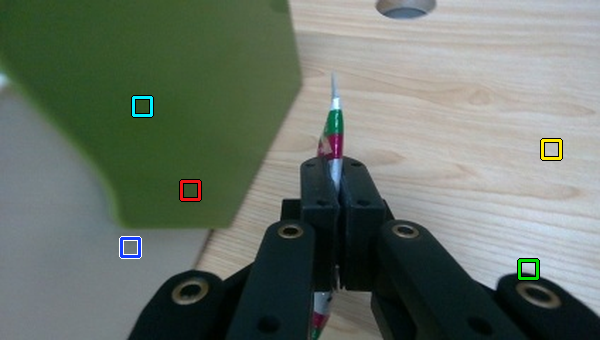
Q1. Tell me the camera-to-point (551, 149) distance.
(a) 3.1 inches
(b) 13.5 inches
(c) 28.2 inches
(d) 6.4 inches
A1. d

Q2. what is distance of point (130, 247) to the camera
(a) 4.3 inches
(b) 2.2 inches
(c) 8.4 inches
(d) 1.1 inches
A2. a

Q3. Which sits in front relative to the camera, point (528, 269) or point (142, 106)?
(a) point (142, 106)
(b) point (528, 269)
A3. a

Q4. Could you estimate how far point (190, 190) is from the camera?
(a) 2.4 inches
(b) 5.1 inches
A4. b

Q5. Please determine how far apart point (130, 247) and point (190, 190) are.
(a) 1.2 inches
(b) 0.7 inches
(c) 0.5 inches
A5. a

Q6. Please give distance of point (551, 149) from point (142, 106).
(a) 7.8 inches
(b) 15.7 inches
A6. a

